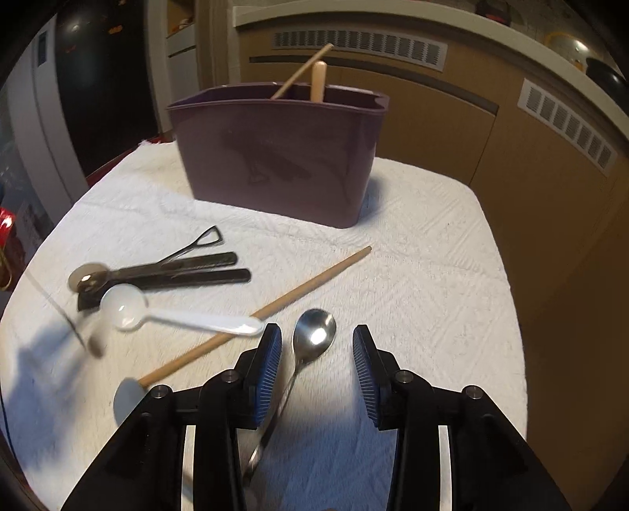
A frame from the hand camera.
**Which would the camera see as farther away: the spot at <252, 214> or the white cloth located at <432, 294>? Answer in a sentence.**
In this photo, of the spot at <252, 214> and the white cloth located at <432, 294>, the more distant one is the spot at <252, 214>.

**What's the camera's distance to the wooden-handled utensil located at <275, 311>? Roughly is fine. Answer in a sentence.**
From where the picture was taken, the wooden-handled utensil located at <275, 311> is about 15 cm away.

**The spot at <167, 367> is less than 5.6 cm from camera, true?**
nope

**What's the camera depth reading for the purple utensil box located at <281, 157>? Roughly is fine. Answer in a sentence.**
Looking through the camera, the purple utensil box located at <281, 157> is about 17 cm away.

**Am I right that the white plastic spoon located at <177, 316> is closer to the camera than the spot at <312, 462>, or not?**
nope

